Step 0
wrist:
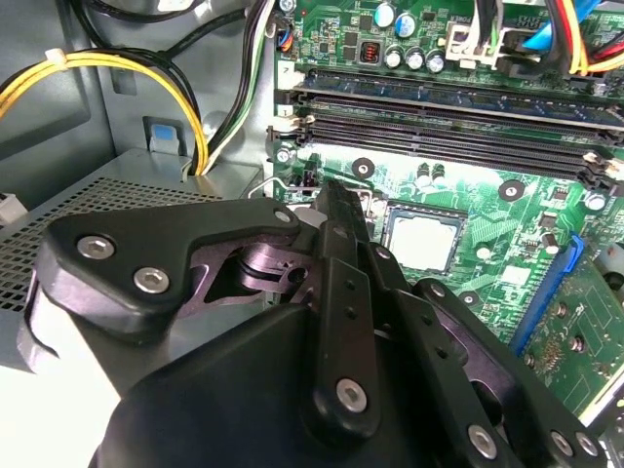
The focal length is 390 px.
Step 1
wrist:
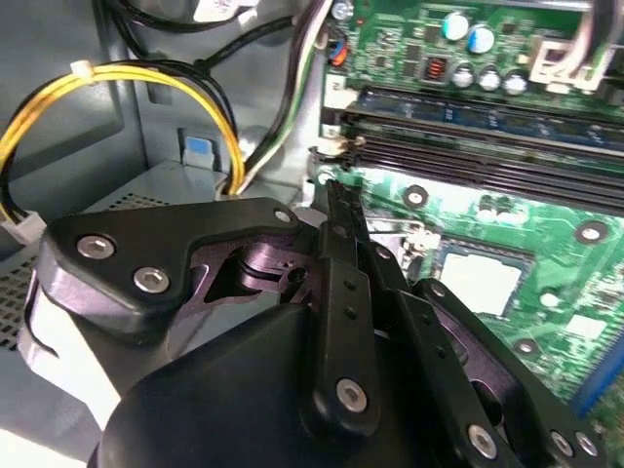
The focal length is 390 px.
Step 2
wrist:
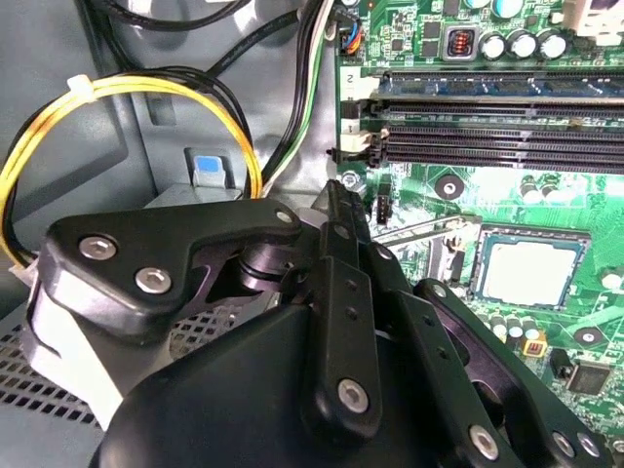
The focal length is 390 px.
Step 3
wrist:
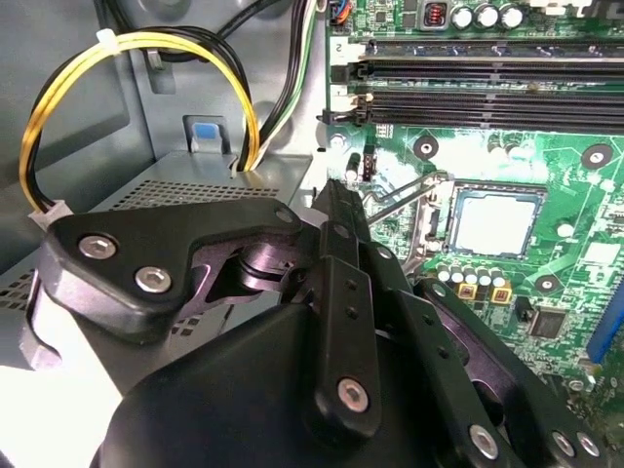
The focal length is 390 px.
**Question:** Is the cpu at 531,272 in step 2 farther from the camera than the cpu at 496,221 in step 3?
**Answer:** no

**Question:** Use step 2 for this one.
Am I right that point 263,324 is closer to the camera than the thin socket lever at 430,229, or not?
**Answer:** yes

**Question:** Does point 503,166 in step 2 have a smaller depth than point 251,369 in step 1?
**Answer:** no

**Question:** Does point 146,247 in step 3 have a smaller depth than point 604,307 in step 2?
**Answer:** yes

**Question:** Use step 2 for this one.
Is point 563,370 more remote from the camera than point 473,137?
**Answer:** yes

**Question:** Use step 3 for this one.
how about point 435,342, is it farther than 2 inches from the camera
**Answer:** yes

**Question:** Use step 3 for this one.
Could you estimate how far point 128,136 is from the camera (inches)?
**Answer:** roughly 8 inches

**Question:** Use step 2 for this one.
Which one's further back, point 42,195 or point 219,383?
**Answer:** point 42,195

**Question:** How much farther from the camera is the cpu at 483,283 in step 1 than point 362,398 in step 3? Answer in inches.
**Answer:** 5 inches

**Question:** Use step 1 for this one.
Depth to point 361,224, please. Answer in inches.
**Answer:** roughly 6 inches

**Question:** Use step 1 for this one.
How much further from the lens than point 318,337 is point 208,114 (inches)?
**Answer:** roughly 5 inches

